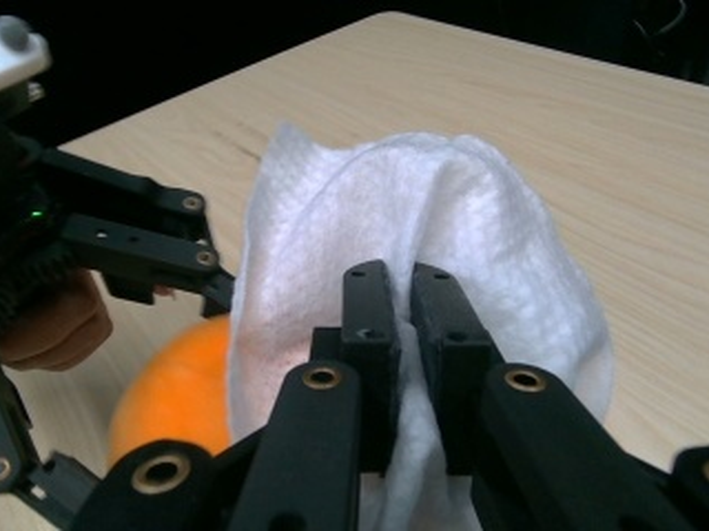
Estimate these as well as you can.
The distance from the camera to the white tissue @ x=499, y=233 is 12.1 cm.
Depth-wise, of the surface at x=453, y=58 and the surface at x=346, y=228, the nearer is the surface at x=346, y=228.
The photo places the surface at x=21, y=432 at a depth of 12.4 cm.
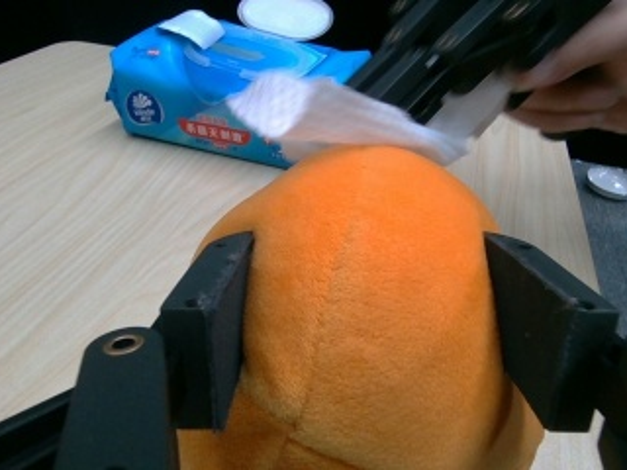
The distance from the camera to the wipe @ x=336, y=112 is 12.5 cm.
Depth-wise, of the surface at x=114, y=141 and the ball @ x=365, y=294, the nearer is the ball @ x=365, y=294.
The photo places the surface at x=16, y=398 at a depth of 19.4 cm.
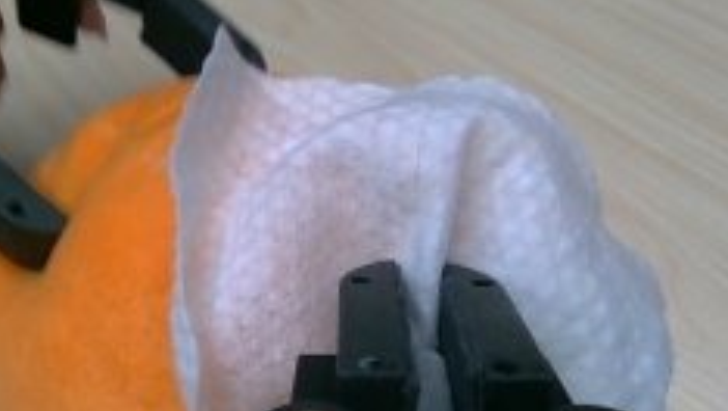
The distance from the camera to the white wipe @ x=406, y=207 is 12.2 cm.
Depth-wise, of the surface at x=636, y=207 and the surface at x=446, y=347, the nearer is the surface at x=446, y=347.
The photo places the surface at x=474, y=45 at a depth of 30.4 cm.
